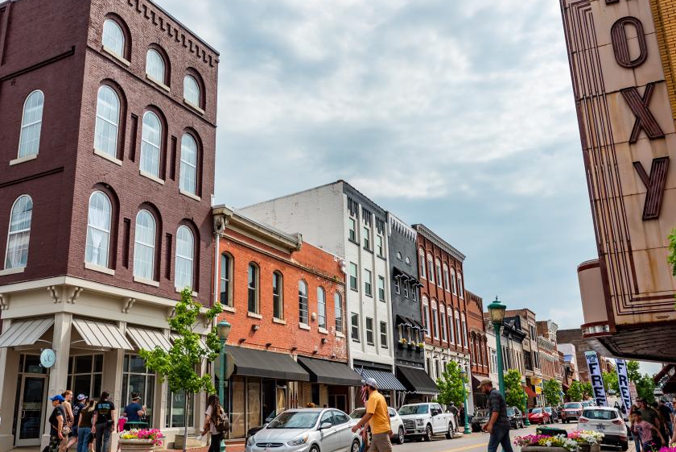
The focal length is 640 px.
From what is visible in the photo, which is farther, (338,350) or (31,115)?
(338,350)

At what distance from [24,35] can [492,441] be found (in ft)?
67.7

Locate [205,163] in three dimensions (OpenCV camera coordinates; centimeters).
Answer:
(-545, -254, 2606)

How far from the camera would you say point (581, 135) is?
15157 millimetres

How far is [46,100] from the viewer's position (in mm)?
21187

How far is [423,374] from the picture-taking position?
148 feet

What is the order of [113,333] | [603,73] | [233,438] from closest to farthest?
[603,73]
[113,333]
[233,438]

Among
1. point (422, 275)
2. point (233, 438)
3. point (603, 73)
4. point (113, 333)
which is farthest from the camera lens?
point (422, 275)

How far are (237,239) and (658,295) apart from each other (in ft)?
57.0

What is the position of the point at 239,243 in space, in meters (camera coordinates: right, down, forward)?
(-4.21, 0.75, 27.14)

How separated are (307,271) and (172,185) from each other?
403 inches

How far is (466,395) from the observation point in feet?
150

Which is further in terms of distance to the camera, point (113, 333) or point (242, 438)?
point (242, 438)

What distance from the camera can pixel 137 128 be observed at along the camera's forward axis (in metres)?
22.9

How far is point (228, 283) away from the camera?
86.2 ft

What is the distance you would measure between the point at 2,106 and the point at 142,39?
5.60 metres

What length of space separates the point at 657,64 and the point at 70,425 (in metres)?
15.7

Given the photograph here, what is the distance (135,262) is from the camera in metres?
21.8

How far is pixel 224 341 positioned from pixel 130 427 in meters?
3.40

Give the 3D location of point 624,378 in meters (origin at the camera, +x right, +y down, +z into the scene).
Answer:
(15.57, 8.27, 36.16)

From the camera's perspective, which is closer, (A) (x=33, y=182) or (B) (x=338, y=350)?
(A) (x=33, y=182)

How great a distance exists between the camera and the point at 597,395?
41476 millimetres

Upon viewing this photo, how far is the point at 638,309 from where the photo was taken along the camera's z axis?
13575mm
